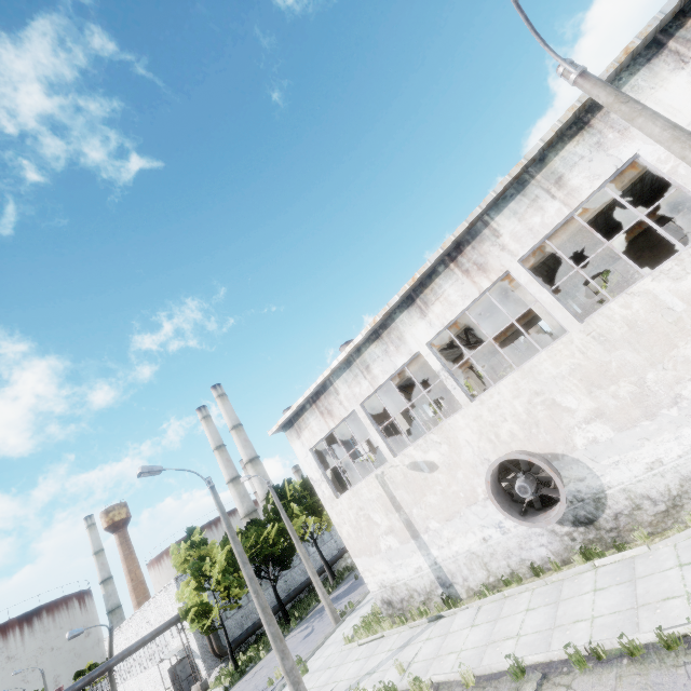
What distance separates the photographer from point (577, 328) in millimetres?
9984

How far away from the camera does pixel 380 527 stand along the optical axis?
14.7 meters

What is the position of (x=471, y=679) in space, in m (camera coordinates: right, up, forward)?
(3.03, -8.05, 8.33)

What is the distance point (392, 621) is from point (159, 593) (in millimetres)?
28057

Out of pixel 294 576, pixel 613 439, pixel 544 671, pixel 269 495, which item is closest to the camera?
pixel 544 671

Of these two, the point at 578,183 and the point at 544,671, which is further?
the point at 578,183

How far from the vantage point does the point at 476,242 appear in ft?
37.9

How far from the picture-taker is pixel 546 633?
8.36m

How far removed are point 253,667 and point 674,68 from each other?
34.1 metres

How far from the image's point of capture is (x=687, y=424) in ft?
28.5

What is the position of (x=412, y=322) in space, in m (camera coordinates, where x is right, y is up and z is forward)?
(2.57, 0.89, 13.18)

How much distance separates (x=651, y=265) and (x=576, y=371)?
62.9 feet

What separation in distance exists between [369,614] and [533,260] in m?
17.3

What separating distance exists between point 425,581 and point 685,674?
918 centimetres

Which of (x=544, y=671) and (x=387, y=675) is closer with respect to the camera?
(x=544, y=671)

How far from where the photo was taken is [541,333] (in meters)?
32.0

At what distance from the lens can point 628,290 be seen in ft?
30.3

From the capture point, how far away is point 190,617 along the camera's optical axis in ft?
75.9

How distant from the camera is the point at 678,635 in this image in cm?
615

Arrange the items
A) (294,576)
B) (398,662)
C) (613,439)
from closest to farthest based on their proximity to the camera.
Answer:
(613,439) → (398,662) → (294,576)

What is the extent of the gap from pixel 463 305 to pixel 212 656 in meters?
34.5

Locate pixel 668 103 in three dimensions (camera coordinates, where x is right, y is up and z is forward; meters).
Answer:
(8.00, 6.00, 8.55)

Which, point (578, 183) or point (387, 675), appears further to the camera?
point (387, 675)
